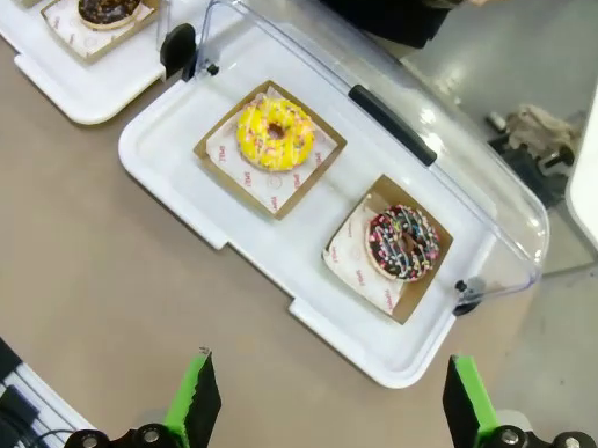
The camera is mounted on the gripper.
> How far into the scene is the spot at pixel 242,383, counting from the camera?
About 44.2 centimeters from the camera.
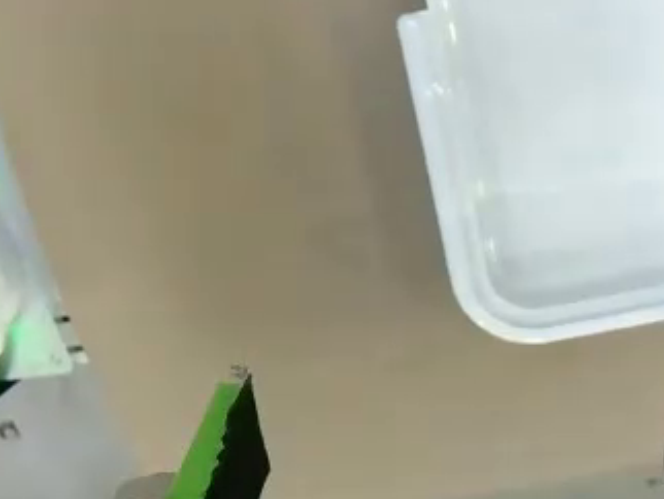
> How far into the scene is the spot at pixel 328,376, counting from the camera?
About 44.3 centimeters from the camera.
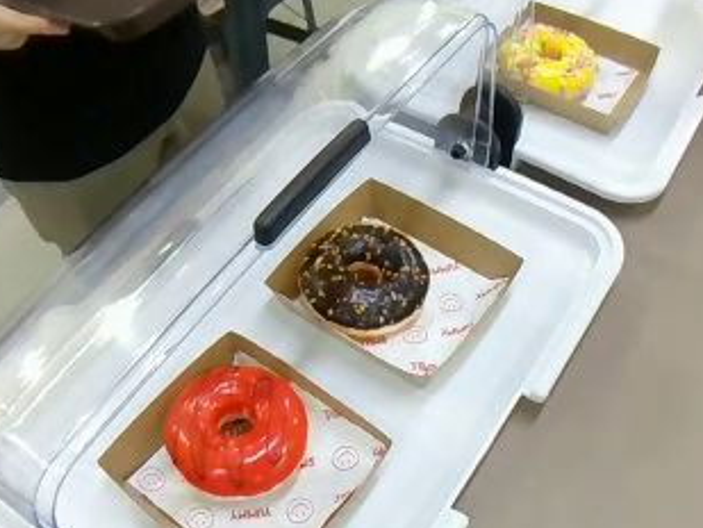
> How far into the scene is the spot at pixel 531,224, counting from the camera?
About 64.0 centimeters from the camera.
